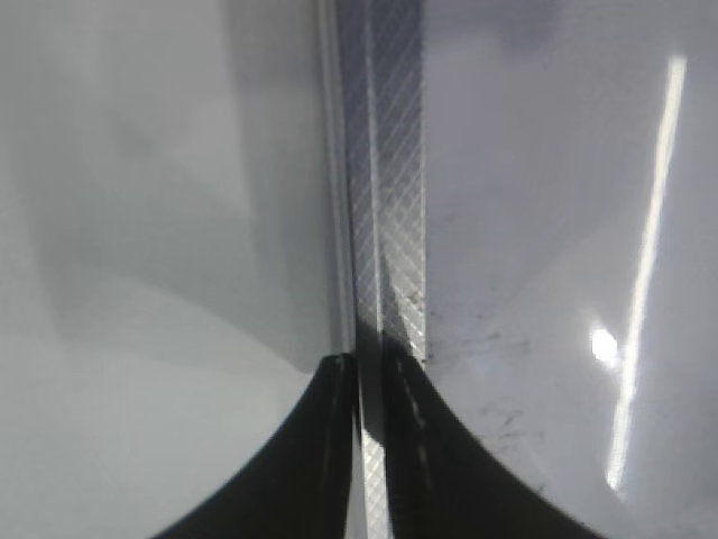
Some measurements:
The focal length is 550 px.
How far is the silver frame strip seen at (387,202) from the spot at (631,441)?
Answer:
10.3 centimetres.
If I'm looking through this camera, how far away is the silver frame strip seen at (387,202)?
Answer:
10.9 centimetres.
Could you estimate how much farther the spot at (457,412) is from the camera than the spot at (180,48)?
Answer:
3.7 centimetres.
Kindly provide the distance between the spot at (180,48) and the spot at (160,371).
Answer:
6.6 centimetres.
Given the spot at (204,183) and the spot at (106,503), return the one farther from the camera.
Answer:
The spot at (106,503).
Find the real distance, not the image one, between the spot at (457,412) and the spot at (106,503).
Answer:
8.4 centimetres.
Say the depth of the spot at (631,441).
Answer:
15.3 centimetres.
For the log: distance between the spot at (366,320) and the spot at (204,183)?
Answer:
4.3 centimetres.
